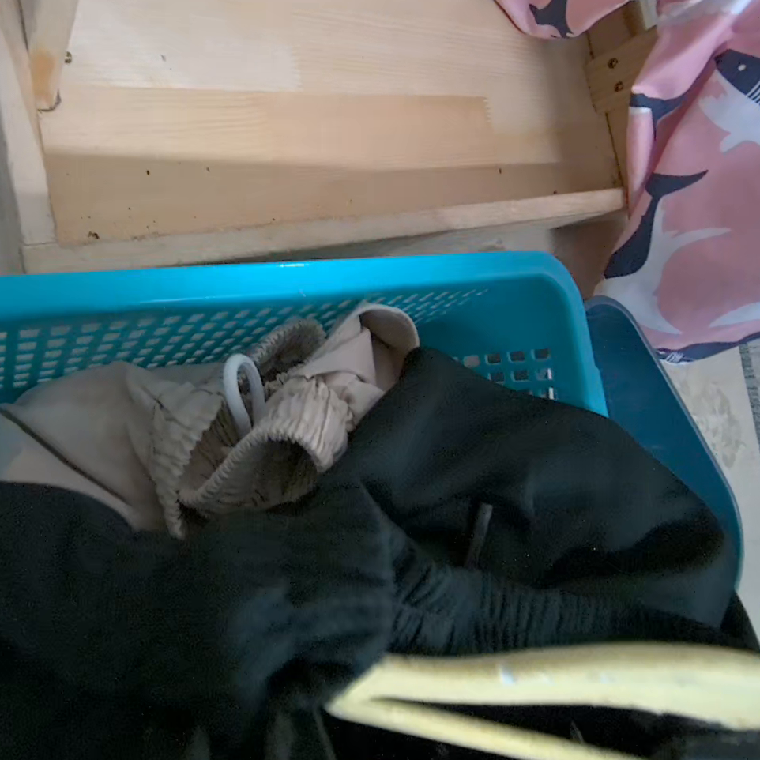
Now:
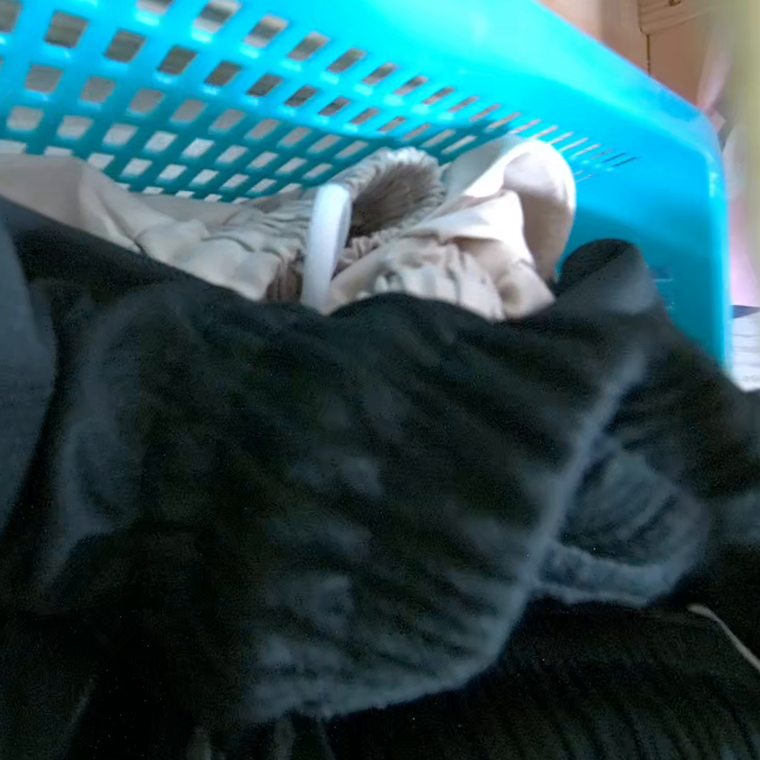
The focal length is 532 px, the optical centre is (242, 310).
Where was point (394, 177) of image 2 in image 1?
[307, 322]
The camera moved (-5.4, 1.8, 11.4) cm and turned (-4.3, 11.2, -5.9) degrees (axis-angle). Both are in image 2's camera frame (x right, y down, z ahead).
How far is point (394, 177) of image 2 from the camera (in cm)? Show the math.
Same point in image 1: (307, 322)
Lens distortion: small, but non-square pixels can throw off triangulation
Depth by eye ≈ 12.9 cm
